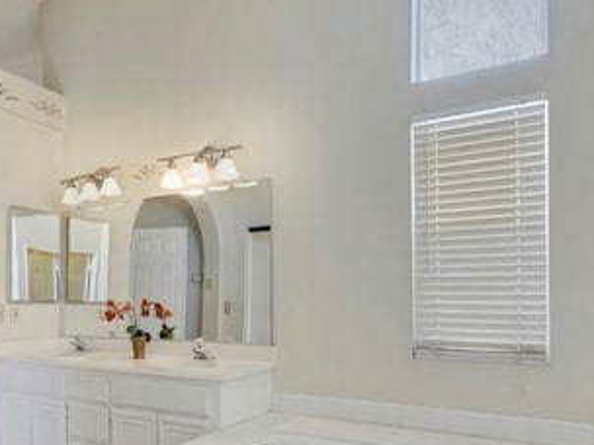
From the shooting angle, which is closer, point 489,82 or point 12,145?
point 489,82

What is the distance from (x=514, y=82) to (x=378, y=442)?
1.74 metres

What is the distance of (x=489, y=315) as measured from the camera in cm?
250

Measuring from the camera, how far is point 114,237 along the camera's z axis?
3543mm

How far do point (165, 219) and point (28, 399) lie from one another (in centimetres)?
144

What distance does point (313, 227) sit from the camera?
2.90m

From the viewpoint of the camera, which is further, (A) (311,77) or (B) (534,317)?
(A) (311,77)

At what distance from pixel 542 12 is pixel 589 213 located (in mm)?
938

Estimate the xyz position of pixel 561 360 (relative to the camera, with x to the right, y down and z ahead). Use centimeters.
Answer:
(114, 62, 236)

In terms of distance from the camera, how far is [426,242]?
8.68 feet

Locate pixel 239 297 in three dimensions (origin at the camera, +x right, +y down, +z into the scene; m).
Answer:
(-0.35, 0.46, 3.03)

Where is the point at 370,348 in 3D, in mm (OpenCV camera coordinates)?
(366, 666, 2693)

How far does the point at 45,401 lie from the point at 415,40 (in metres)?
2.90

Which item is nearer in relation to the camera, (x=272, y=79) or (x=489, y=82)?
(x=489, y=82)

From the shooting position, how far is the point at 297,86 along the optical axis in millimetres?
3050

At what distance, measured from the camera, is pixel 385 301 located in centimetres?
269

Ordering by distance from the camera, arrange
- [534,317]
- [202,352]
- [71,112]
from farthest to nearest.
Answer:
[71,112]
[202,352]
[534,317]

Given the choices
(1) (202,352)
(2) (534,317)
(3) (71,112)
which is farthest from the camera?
(3) (71,112)

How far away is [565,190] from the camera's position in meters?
2.43

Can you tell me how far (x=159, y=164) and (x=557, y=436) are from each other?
2.69m

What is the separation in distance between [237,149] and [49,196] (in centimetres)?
157

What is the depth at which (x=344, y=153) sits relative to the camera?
2.88 meters

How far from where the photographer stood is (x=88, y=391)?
280 cm
